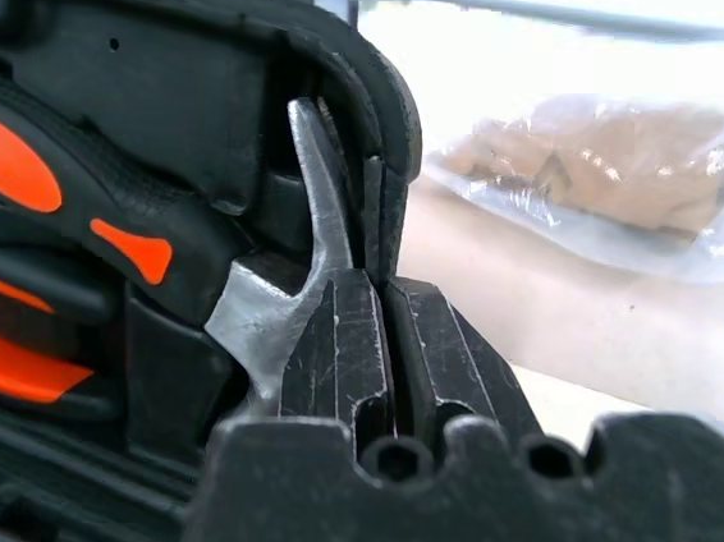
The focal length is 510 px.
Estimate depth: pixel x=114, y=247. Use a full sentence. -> The distance from the camera to pixel x=114, y=247 is 12 centimeters.
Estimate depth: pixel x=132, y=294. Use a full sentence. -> The distance from the camera to pixel x=132, y=294 is 13 centimeters.
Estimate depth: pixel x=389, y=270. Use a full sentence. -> The distance from the camera to pixel x=389, y=270 is 11 centimeters.
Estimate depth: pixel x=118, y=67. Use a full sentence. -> The distance from the camera to pixel x=118, y=67 is 11 centimeters.
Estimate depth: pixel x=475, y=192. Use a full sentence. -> The distance from the camera to pixel x=475, y=192 is 30 centimeters.
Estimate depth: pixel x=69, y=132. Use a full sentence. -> The distance from the camera to pixel x=69, y=132 is 11 centimeters.
